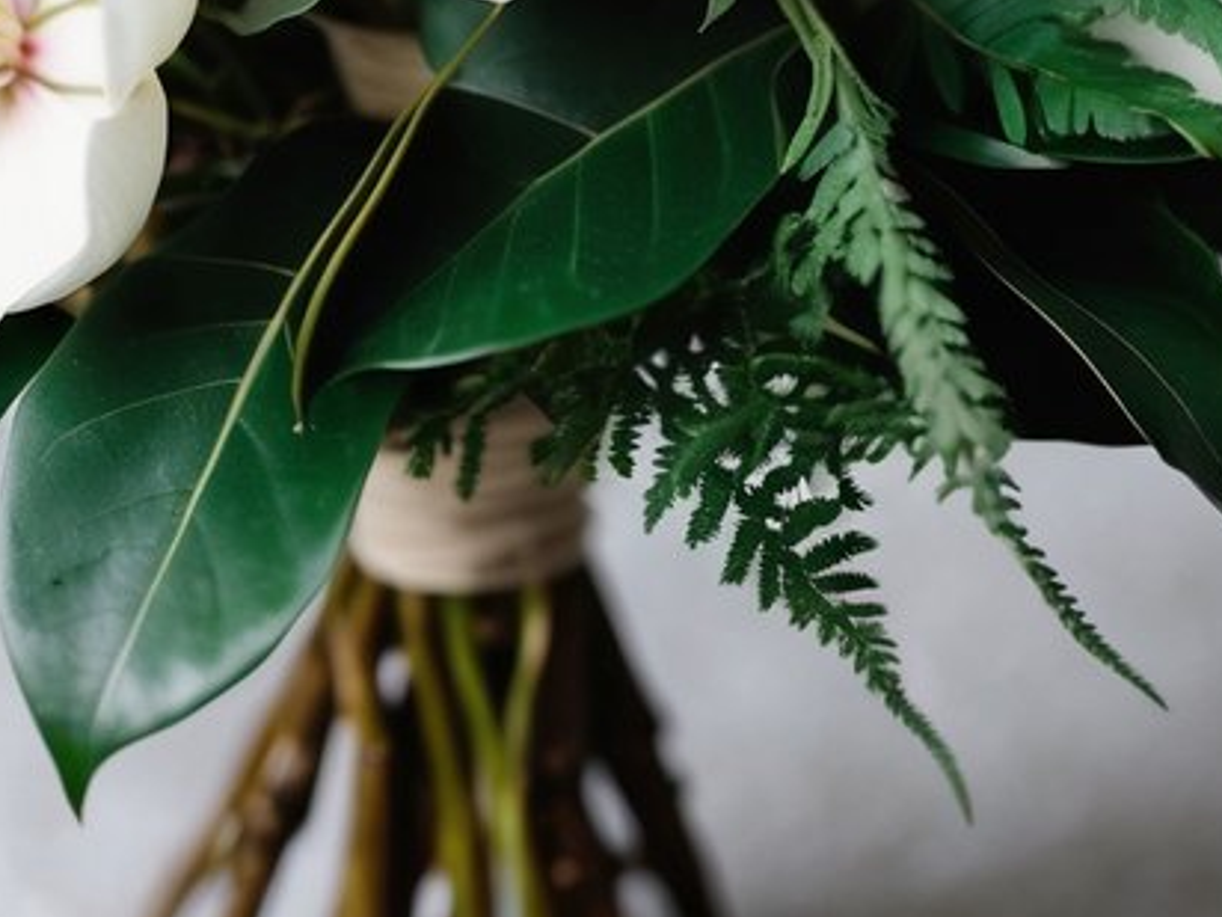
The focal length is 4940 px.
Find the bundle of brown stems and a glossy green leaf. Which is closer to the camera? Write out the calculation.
Bundle of brown stems: pixel (496, 862), depth: about 78.7 cm
Glossy green leaf: pixel (176, 470), depth: about 61.5 cm
Compare the depths: 61.5 < 78.7
Answer: glossy green leaf
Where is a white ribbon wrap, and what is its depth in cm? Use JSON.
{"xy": [473, 520], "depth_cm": 72.8}
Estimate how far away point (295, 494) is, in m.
0.612
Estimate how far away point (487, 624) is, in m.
0.746
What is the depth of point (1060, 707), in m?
0.872
